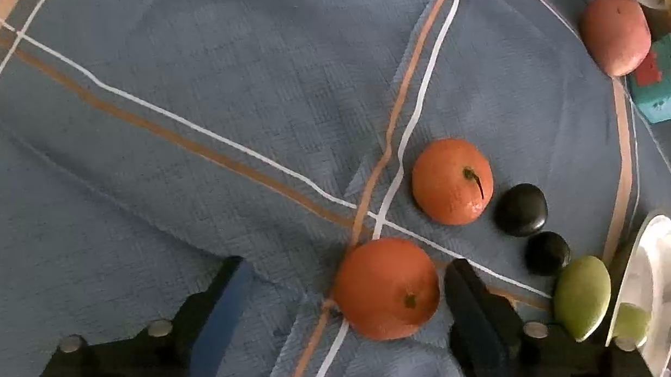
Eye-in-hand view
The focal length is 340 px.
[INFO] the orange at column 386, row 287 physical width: 3.8 cm
